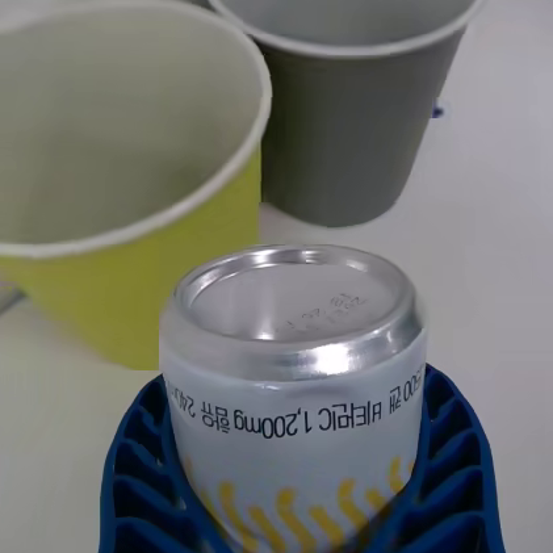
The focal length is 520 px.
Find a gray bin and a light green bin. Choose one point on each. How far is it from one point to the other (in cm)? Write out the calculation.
Gray bin: at (344, 58), depth ≈ 32.4 cm
Light green bin: at (114, 175), depth ≈ 44.8 cm
Offset across the image ≈ 20.1 cm
Depth offset = 44.8 − 32.4 = 12.4 cm
Straight-line distance = √(offset across the image² + depth offset²) = √(20.1² + 12.4²) = 23.6 cm
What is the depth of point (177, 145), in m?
0.434
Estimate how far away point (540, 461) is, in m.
0.387
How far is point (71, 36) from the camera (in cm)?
35.8
